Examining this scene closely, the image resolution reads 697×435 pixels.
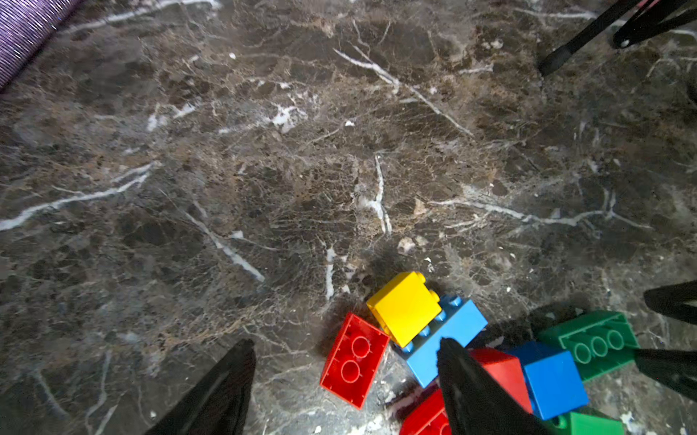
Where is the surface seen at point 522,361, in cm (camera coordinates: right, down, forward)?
(13.1, 10.3, 17.7)

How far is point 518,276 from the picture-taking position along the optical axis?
0.718 feet

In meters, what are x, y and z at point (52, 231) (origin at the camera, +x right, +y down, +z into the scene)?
(-0.227, 0.015, 0.191)

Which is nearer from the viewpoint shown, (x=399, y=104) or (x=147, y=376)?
(x=147, y=376)

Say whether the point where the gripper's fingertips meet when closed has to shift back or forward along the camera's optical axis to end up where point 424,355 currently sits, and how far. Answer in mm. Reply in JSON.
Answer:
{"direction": "forward", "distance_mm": 70}

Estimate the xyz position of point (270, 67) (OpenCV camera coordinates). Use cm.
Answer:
(-7.3, -13.7, 24.9)

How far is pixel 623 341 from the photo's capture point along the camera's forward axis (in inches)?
7.56

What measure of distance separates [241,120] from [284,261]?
0.131 meters

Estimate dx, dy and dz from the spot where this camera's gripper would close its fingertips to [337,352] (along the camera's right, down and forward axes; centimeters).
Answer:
(-0.4, 4.3, 7.7)

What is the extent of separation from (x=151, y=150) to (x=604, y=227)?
0.433m

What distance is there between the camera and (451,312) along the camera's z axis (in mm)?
177

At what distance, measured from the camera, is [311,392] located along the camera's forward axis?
0.181m

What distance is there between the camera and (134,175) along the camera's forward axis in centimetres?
20.8

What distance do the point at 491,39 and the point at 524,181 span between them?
0.555ft

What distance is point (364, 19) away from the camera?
0.913ft

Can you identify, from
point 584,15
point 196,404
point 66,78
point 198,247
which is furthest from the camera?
point 584,15

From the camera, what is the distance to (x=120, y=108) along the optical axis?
222 mm

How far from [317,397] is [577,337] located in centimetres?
21.0

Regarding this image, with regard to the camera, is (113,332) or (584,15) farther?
(584,15)

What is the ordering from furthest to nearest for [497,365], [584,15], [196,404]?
[584,15]
[497,365]
[196,404]

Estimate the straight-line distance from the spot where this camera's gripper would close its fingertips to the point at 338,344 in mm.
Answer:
82

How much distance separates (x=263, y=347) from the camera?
185 millimetres

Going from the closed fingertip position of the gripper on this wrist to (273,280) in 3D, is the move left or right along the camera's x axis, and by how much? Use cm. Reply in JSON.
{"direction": "left", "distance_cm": 5.6}

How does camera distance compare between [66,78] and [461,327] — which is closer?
[461,327]

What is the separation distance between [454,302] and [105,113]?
33.2cm

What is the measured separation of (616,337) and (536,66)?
269 mm

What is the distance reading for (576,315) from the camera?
216 mm
